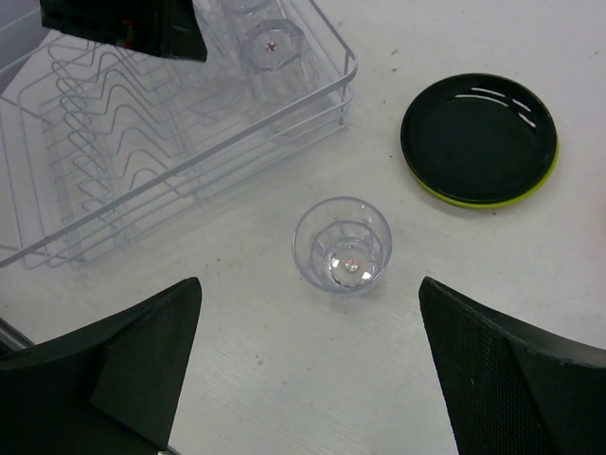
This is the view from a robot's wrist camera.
Which is farther away in this picture, the dish rack or the black plate? Answer: dish rack
How wide is the black plate, so I know how far to open the claw? Use centimetres. Digits only. Answer: 14.7
